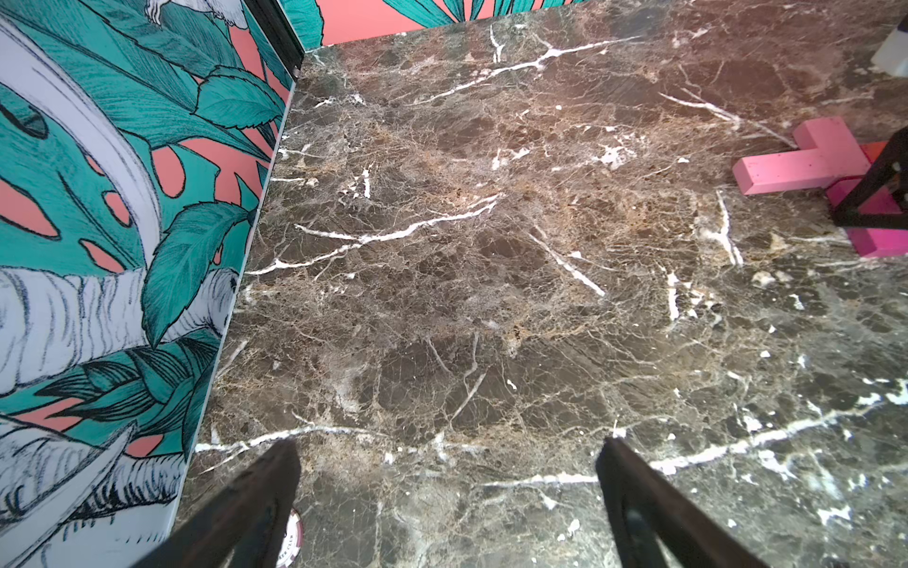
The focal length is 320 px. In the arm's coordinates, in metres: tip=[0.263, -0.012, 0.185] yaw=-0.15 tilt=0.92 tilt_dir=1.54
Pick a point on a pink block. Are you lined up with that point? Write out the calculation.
Pink block: pixel (790, 170)
Spot straight below the gripper: (480, 442)
Offset right in the picture ≈ 0.278 m
Offset up in the picture ≈ 0.196 m
Picture right, in the arm's axes = (cos(yaw), sin(yaw)) = (cos(-0.15), sin(-0.15)) = (0.989, -0.149)
Picture up, in the arm's axes = (-sin(yaw), cos(yaw)) = (0.149, 0.989)
Move = offset right · picture right + offset up · picture up = 0.278 · (0.989, -0.149) + 0.196 · (0.149, 0.989) = (0.304, 0.152) m
New position = tip + move = (0.263, -0.012) + (0.304, 0.152) = (0.567, 0.140) m
Length of the move = √(0.304² + 0.152²) = 0.340 m
Lined up (within 0.02 m)? 0.340 ≥ 0.02, so no
